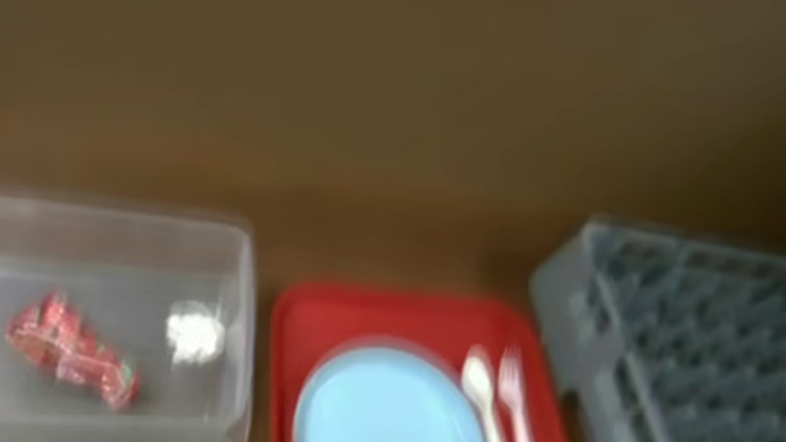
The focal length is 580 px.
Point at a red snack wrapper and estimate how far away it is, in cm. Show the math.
Location: (51, 335)
Endpoints: (54, 377), (96, 335)
Apparent size = √((96 − 54)² + (377 − 335)²) = 59 px
Actual size ≈ 4.9 cm
Distance = focal length × actual size ÷ apparent size = 580 × 4.9 ÷ 59 = 48.2 cm
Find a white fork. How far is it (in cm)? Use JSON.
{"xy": [512, 396], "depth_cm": 60.3}
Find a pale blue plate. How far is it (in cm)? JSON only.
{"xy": [385, 433], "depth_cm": 54.8}
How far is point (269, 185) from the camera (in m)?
0.695
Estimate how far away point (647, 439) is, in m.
0.531
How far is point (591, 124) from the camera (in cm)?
69.0
